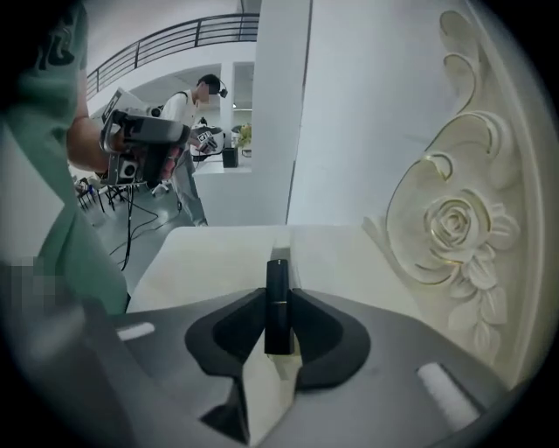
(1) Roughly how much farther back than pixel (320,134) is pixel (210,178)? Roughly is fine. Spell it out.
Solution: Thirteen inches
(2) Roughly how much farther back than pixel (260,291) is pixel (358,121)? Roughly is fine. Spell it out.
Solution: Four inches
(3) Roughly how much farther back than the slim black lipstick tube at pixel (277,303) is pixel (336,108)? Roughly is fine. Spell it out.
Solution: Six inches
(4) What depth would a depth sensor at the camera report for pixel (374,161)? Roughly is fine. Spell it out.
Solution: Seven inches
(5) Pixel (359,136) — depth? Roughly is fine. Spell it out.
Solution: Eight inches
